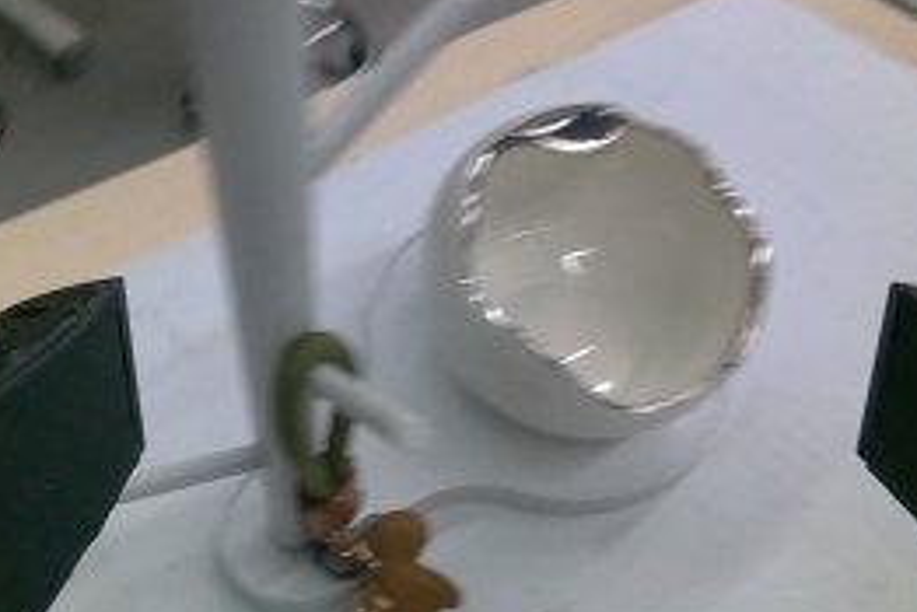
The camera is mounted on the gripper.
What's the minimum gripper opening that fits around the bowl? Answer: ~12.2cm
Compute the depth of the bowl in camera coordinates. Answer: ~33.4cm
